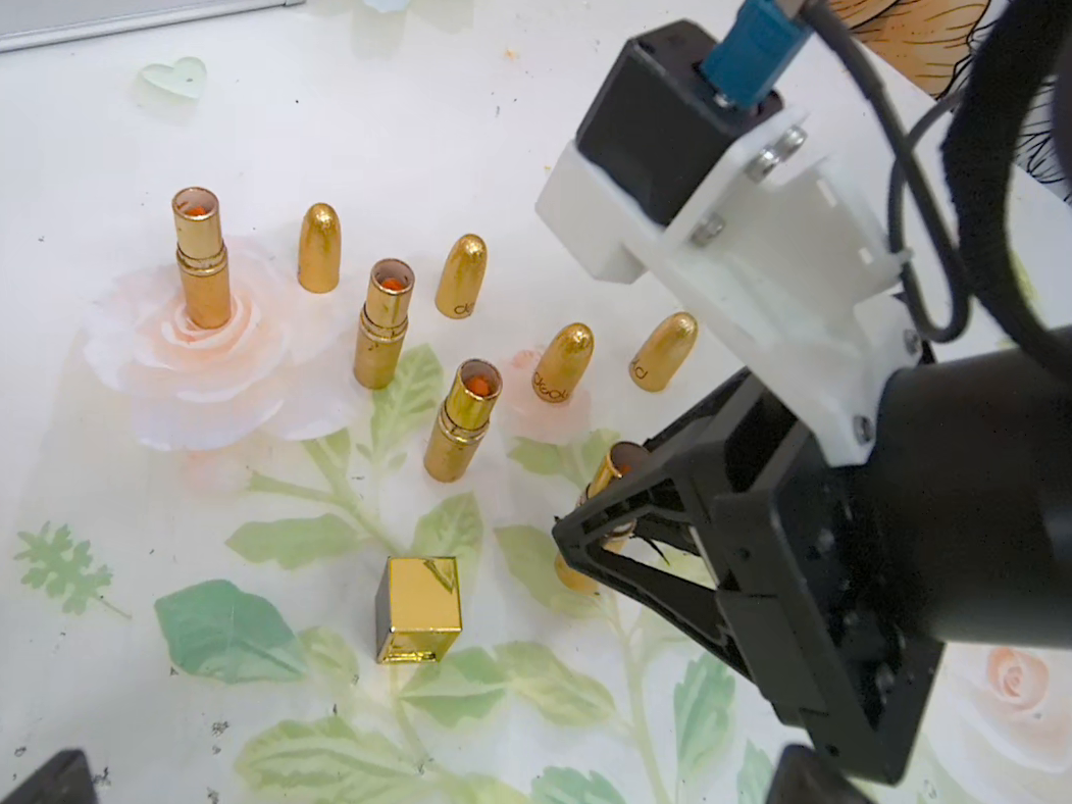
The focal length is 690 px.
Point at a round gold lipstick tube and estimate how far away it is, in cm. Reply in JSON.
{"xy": [200, 229], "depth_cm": 25.8}
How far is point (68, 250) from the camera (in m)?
0.31
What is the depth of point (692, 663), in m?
0.27
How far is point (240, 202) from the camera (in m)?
0.35
